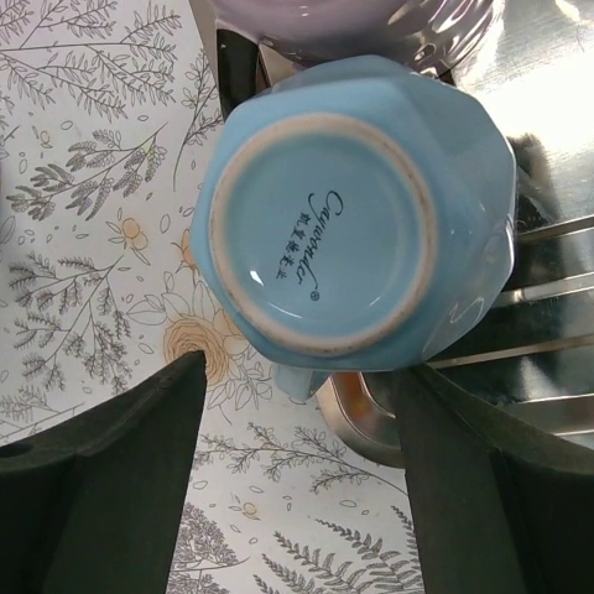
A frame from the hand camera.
Query: If my eyes are on the blue mug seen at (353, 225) and I'm where the camera is, should I glance right or left to spot the handle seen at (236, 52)?
Result: left
Query: If a crop box centered on the blue mug were slid until it was centered on the handle, would it slide left or right?
Result: left
